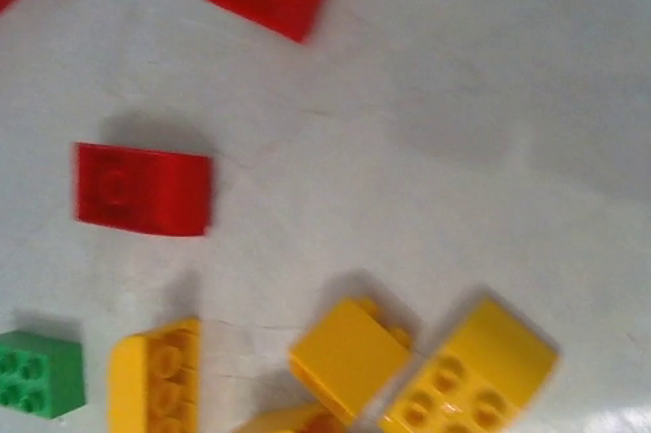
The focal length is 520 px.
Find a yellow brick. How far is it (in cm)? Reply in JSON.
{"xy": [347, 356], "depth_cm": 17.2}
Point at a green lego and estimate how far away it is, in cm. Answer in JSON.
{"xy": [33, 374], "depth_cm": 23.3}
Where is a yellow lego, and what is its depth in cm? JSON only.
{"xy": [481, 378], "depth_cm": 16.1}
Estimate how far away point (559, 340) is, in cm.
16.9
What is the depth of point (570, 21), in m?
0.154
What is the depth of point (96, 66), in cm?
22.1
